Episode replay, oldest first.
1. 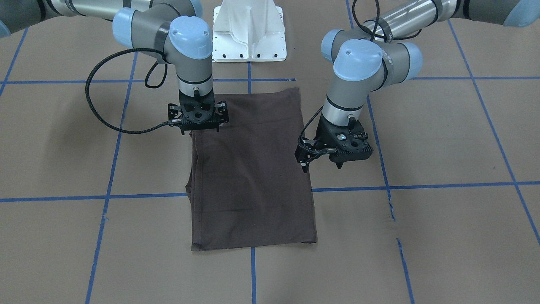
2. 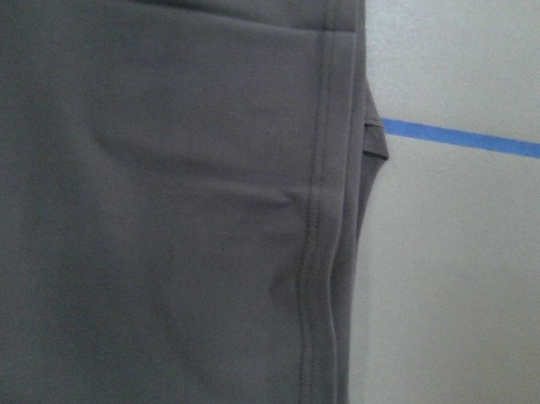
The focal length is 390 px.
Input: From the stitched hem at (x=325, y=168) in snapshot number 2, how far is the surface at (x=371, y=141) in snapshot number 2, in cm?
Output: 3.6 cm.
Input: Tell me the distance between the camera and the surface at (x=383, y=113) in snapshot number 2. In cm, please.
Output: 25.6 cm.
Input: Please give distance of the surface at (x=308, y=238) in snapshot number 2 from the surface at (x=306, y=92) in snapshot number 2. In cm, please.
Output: 9.1 cm.
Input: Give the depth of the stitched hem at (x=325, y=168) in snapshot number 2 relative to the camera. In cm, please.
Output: 23.9 cm.
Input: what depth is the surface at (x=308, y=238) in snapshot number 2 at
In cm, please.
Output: 23.3 cm.
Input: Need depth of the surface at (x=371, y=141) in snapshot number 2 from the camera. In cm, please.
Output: 24.6 cm.
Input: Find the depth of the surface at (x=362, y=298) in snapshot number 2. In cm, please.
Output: 24.2 cm.
